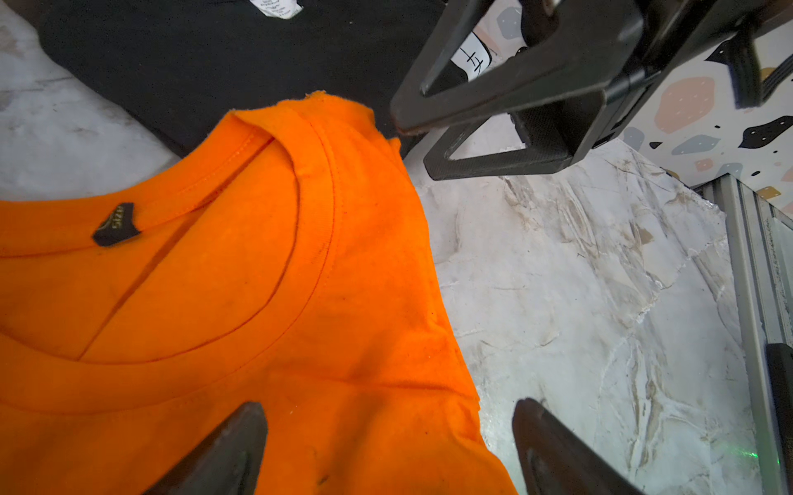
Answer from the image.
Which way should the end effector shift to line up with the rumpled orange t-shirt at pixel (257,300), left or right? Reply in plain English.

In this image, the rumpled orange t-shirt at pixel (257,300) sits on the gripper's left.

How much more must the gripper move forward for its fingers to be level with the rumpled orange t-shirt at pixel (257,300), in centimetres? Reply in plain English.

The fingertips would come level with the rumpled orange t-shirt at pixel (257,300) after a forward move of 4.1 cm.

